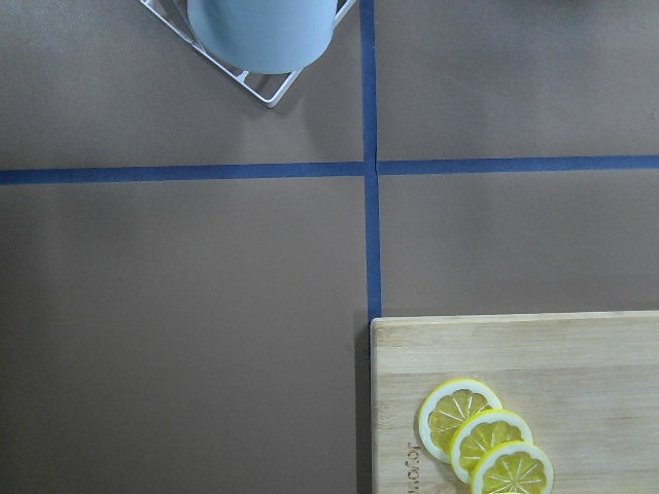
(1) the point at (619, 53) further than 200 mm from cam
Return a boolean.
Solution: True
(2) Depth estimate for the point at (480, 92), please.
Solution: It's 340 mm away.
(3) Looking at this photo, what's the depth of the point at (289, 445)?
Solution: Approximately 341 mm.
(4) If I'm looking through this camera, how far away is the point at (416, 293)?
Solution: Somewhere near 342 mm.
